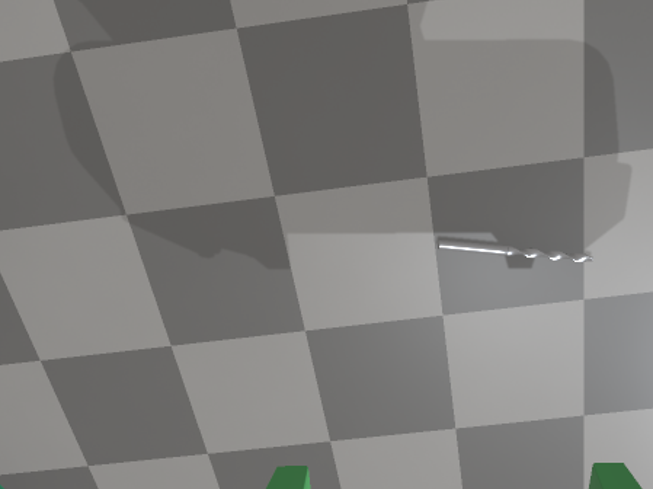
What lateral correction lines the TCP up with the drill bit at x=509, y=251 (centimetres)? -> 2.3 cm to the right.
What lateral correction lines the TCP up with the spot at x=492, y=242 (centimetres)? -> 1.8 cm to the right.
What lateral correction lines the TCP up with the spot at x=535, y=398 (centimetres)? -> 3.7 cm to the right.
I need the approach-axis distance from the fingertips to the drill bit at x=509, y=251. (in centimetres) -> About 7.4 cm.
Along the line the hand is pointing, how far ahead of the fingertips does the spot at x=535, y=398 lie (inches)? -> About 2.9 in.
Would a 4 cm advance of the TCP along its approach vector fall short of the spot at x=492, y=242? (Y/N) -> Y.
